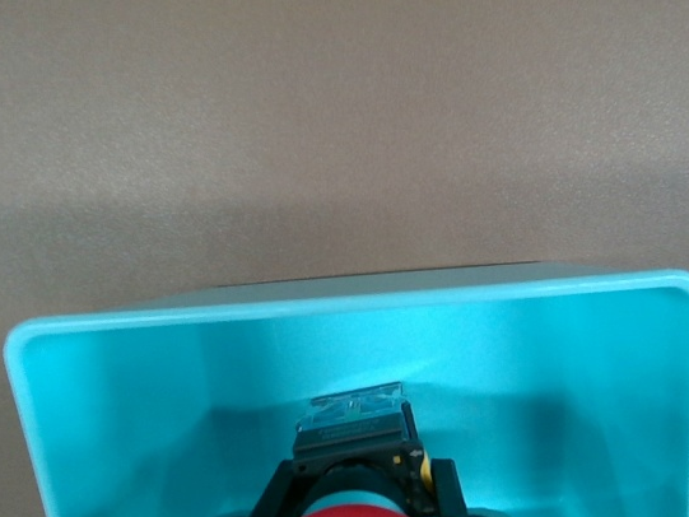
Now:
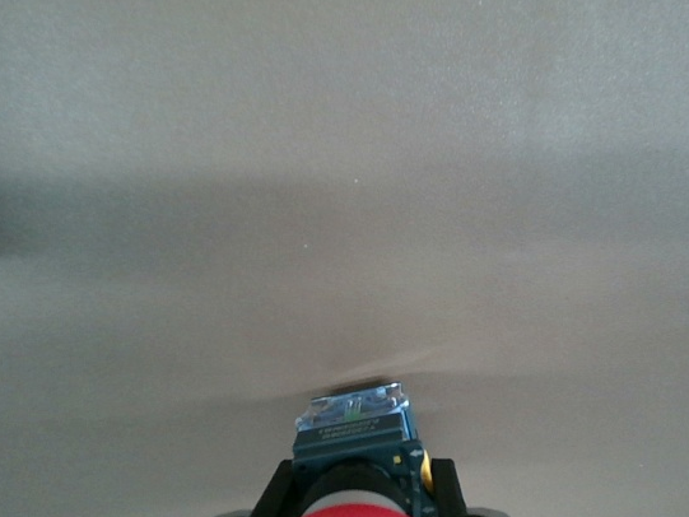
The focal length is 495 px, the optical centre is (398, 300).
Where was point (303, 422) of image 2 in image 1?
moved
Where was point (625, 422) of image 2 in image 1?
out of view
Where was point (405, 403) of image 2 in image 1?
moved
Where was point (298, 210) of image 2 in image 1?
out of view
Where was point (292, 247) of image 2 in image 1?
out of view
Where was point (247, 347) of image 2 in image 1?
out of view
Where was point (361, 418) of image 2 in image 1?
moved
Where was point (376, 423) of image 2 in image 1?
moved
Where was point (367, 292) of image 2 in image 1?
out of view
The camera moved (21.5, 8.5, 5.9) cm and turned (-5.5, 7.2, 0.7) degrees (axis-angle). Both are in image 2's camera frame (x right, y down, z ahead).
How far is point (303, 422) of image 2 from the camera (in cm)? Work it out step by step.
Same point in image 1: it moved, so can't triangulate
Depth by eye ≈ 15.7 cm
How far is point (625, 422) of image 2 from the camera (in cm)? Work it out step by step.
Same point in image 1: out of view, so can't triangulate
Depth by eye ≈ 20.2 cm
